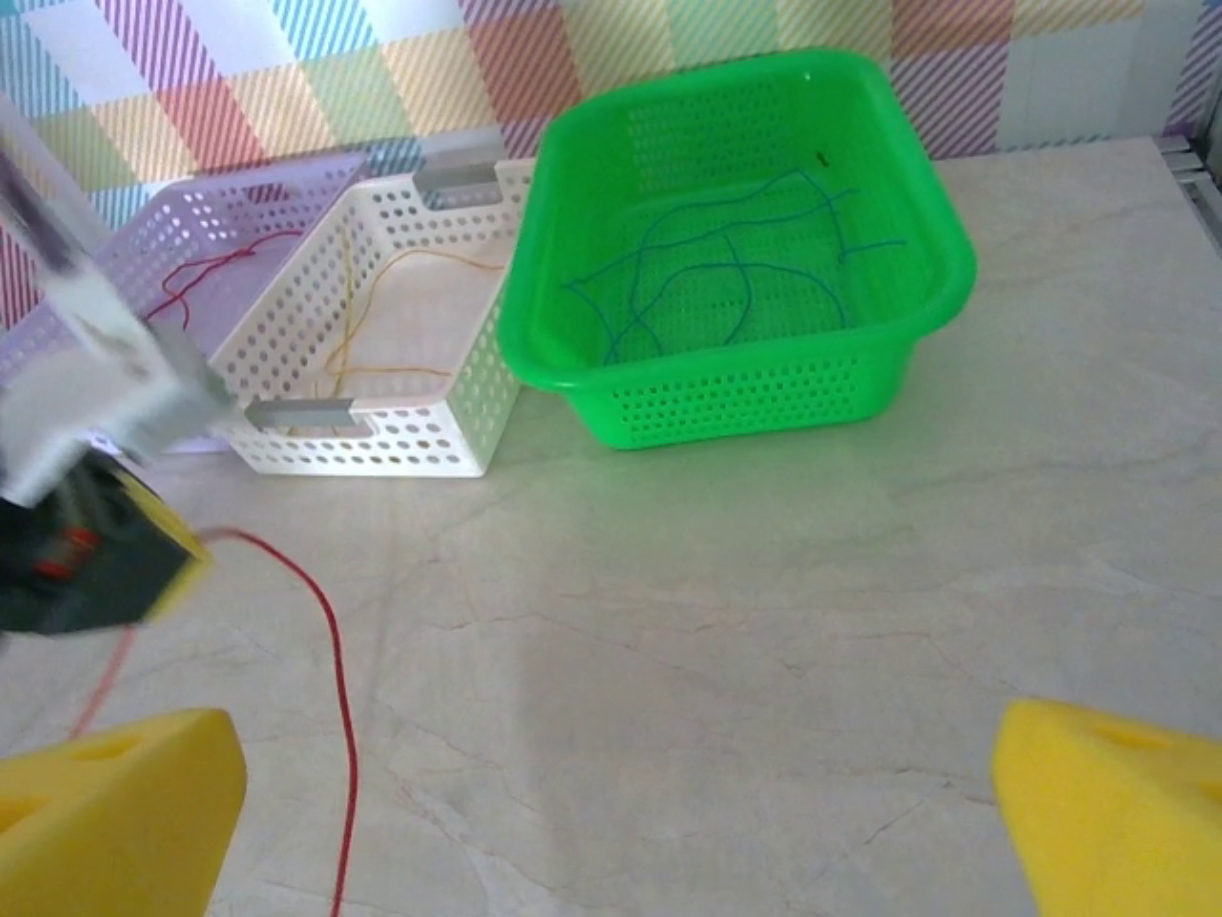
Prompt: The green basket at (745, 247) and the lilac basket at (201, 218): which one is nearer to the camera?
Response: the green basket

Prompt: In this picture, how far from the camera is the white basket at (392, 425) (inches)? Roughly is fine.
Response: 19 in

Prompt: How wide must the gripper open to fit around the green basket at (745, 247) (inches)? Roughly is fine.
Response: 10 in

